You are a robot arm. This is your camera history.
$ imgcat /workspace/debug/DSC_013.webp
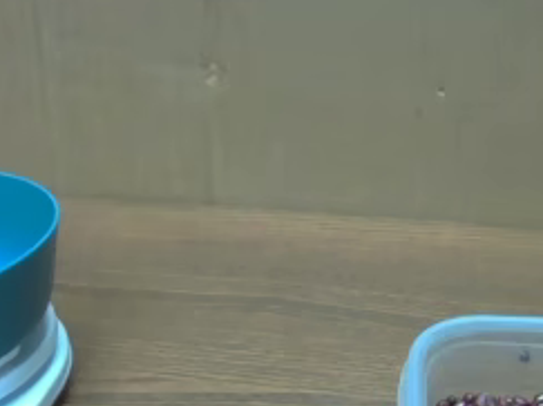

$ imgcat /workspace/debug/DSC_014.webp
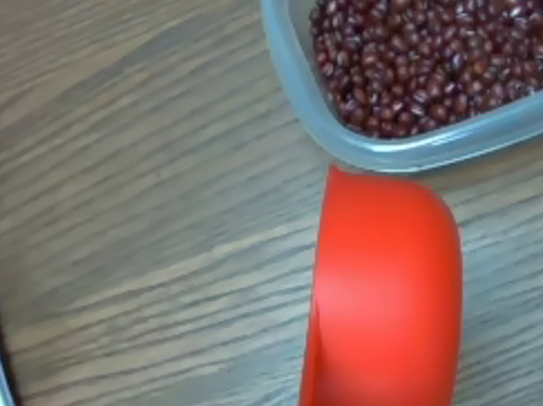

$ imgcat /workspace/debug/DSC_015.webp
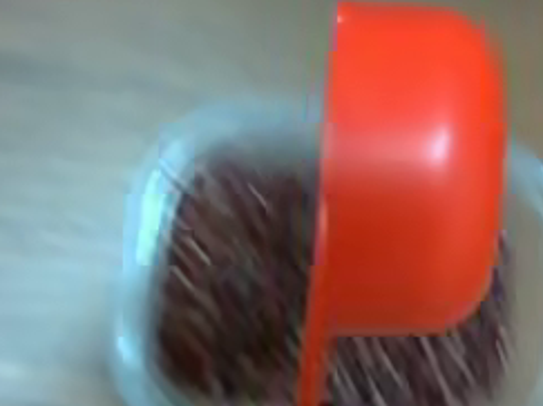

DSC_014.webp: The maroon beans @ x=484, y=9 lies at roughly 29.5 centimetres from the camera.
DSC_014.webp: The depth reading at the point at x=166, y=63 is 37.7 centimetres.
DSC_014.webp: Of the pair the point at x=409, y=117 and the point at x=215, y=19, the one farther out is the point at x=215, y=19.
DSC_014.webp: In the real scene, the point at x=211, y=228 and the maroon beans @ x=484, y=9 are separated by 15.7 centimetres, point to point.
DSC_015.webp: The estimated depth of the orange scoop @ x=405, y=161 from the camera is 10.2 centimetres.
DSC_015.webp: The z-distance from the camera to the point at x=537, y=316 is 25.8 centimetres.
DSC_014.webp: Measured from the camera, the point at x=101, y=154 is 37.3 centimetres away.
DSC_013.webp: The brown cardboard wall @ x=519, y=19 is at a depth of 55.1 centimetres.
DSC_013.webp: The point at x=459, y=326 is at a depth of 33.1 centimetres.
